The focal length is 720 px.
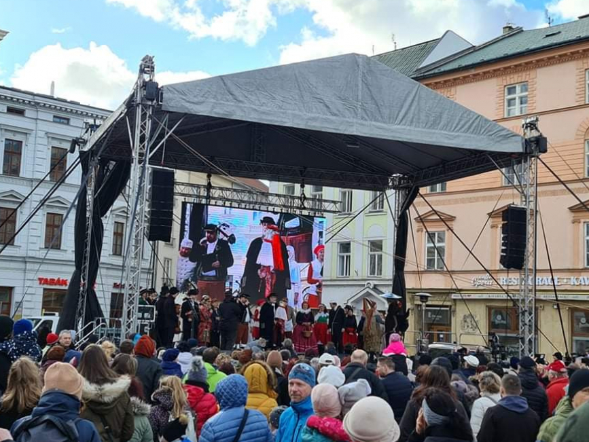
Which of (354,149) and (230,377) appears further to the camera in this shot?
(354,149)

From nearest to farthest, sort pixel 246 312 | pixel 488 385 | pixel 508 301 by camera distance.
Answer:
pixel 488 385 < pixel 246 312 < pixel 508 301

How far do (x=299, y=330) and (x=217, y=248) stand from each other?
10.1 ft

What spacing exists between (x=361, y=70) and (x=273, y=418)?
11.0 m

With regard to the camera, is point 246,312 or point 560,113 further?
point 560,113

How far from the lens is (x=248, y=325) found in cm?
1830

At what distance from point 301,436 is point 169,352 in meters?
2.98

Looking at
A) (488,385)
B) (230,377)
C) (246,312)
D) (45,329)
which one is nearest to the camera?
(230,377)

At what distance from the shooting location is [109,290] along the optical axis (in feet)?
115

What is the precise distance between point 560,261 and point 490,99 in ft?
26.6

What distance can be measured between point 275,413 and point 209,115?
8880 mm

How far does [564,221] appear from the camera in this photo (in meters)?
29.7

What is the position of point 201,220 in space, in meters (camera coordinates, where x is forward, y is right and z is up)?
(18.58, -2.41, 0.02)

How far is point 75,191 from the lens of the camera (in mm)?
34645

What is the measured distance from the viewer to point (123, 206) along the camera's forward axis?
120 ft

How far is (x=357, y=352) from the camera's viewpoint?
24.1 ft

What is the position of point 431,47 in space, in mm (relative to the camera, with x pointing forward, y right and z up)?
(37342, 7116, 9020)

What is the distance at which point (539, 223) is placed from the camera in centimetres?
3049

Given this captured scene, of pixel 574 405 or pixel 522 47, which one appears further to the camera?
pixel 522 47

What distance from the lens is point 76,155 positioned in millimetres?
35501

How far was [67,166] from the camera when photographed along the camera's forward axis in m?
35.0

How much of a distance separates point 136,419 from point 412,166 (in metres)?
14.9

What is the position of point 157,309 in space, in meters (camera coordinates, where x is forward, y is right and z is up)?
(15.60, -2.99, -1.92)
